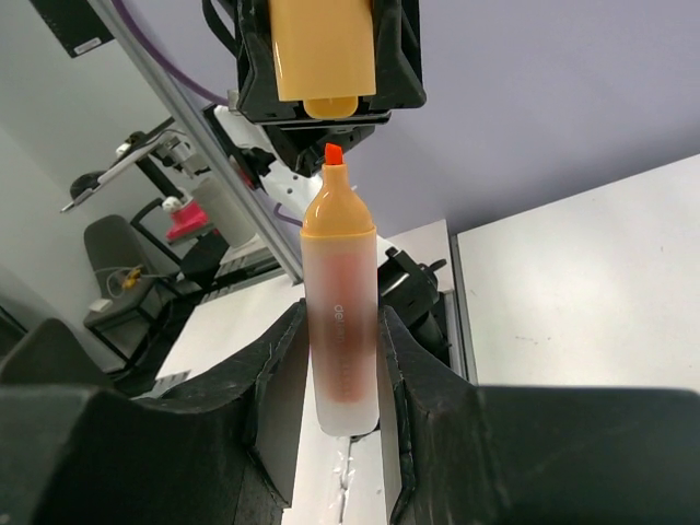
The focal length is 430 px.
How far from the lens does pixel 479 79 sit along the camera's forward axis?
0.629 metres

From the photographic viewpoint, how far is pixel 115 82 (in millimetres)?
1983

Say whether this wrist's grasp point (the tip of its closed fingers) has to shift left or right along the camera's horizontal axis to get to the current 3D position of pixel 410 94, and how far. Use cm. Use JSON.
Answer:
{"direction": "right", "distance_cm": 2.4}

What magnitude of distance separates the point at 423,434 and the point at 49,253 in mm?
2884

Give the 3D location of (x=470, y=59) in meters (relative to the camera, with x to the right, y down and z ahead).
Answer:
(0.161, -0.288, 0.615)

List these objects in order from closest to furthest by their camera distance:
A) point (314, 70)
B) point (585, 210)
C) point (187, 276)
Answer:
point (314, 70) → point (585, 210) → point (187, 276)

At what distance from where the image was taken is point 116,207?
2.492 metres

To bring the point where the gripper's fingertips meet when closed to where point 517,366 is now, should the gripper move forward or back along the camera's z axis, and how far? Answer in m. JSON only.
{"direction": "forward", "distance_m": 0.336}

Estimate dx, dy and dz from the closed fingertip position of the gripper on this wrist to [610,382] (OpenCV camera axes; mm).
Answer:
(256, 103, 274)

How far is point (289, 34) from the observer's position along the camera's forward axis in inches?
3.65

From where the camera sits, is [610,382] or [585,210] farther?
[585,210]

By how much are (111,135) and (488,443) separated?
8.322ft

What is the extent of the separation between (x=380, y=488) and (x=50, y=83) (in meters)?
2.423

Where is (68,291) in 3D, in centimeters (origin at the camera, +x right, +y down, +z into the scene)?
(-165.6, 18.2, 241.6)

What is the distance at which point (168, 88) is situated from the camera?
0.647 meters

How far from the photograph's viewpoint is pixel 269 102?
15.3cm

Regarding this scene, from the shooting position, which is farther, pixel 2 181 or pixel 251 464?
pixel 2 181

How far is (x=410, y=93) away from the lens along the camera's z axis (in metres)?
0.147

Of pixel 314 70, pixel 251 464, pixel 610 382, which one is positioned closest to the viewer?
pixel 251 464

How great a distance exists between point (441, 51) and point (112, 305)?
8.014 ft

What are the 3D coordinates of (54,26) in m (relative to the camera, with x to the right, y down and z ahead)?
(-0.512, -0.390, 0.712)

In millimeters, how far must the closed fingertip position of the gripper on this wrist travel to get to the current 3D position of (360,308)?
14

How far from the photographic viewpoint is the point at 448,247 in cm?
70.6

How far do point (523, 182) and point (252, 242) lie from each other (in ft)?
2.304

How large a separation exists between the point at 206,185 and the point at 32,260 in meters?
1.857

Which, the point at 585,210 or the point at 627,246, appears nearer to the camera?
the point at 627,246

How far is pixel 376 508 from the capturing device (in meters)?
0.432
